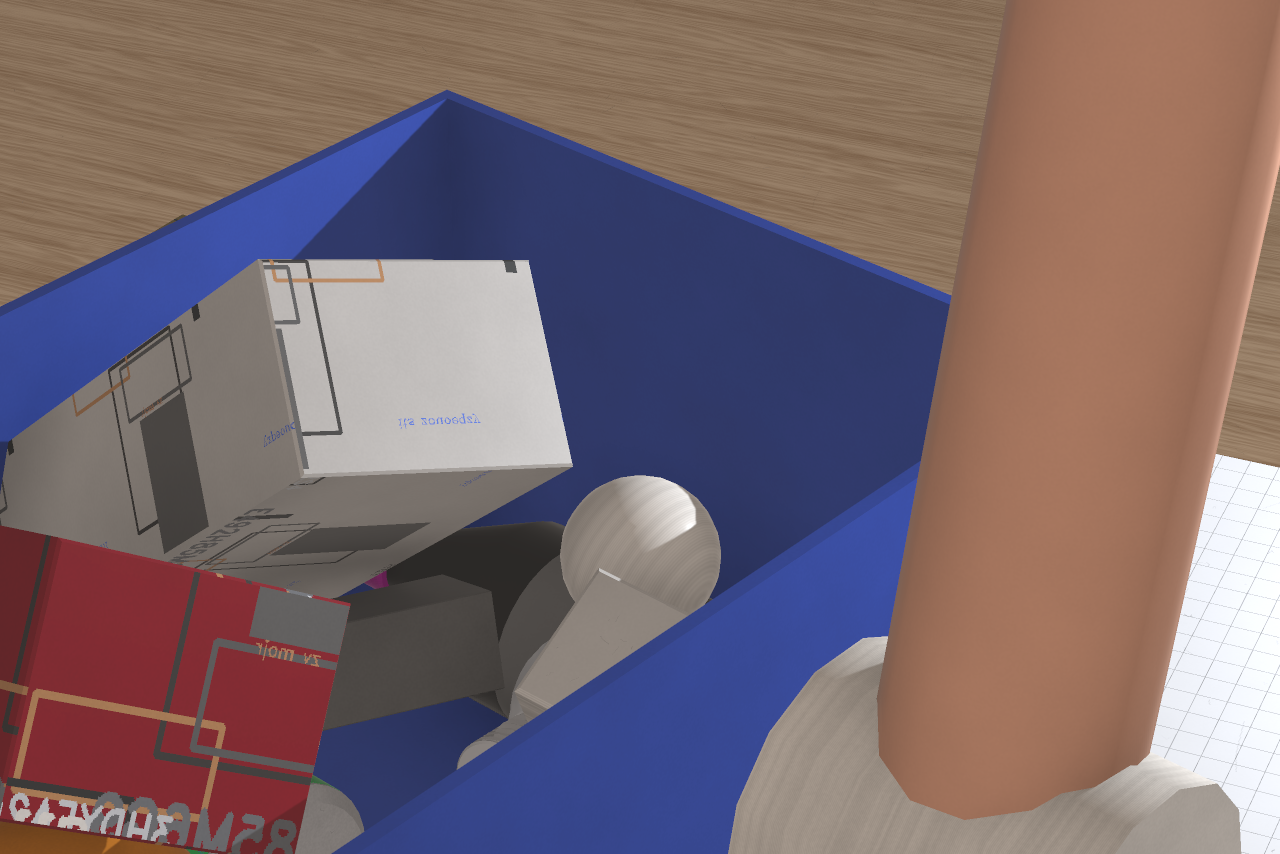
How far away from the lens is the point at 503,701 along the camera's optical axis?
1.076 meters

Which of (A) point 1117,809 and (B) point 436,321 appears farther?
(B) point 436,321

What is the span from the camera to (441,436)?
36.11 inches

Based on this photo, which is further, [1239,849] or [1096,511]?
[1239,849]

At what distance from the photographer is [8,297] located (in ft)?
8.579

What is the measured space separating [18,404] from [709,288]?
0.216m

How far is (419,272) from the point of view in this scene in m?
0.931

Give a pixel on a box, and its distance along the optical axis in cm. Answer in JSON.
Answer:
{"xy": [305, 424], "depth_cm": 89.3}

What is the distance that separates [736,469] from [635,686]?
9.82 inches

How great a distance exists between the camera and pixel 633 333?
3.614ft

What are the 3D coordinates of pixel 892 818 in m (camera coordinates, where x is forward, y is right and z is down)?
(0.776, 0.057, 0.089)

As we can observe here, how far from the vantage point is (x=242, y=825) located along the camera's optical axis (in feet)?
2.747

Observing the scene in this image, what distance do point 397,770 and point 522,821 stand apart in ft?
0.837

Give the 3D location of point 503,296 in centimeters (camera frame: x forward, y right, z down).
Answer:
(94.5, -3.8, -3.6)

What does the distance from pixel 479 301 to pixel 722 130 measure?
191.6 cm

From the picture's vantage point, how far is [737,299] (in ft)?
3.482

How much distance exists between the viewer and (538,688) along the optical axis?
92.9cm

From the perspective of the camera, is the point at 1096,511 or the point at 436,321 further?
the point at 436,321
